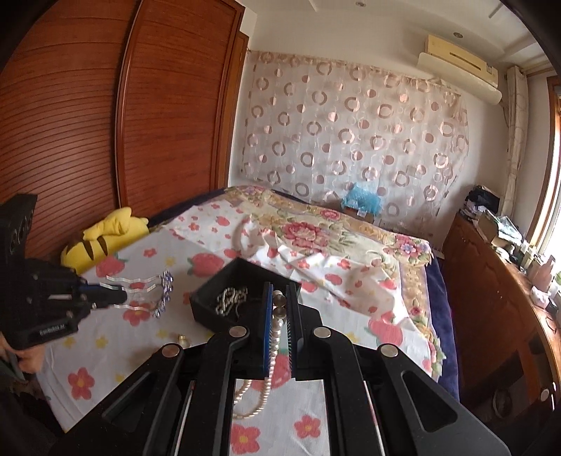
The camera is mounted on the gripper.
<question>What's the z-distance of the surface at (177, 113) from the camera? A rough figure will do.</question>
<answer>3 ft</answer>
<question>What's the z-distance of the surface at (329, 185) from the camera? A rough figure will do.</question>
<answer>7 ft</answer>
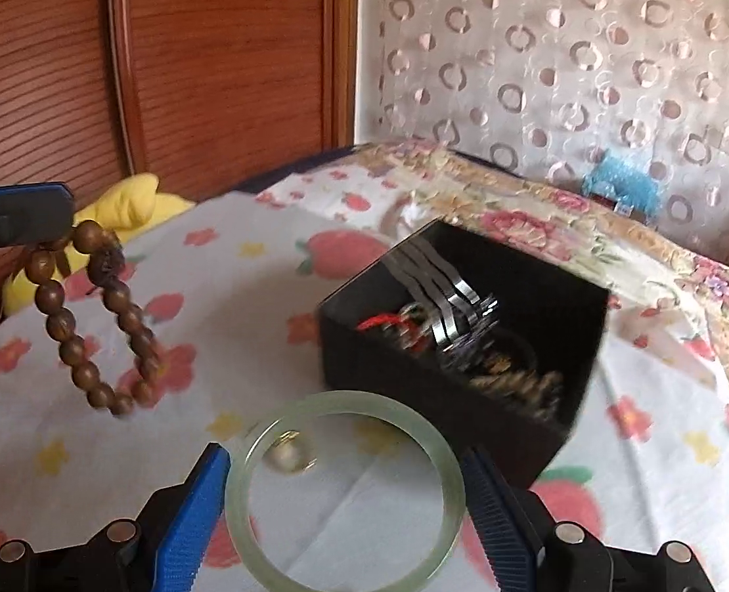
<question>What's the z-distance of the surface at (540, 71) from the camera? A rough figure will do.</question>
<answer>5 ft</answer>
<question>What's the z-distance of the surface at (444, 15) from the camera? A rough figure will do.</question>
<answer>5 ft</answer>
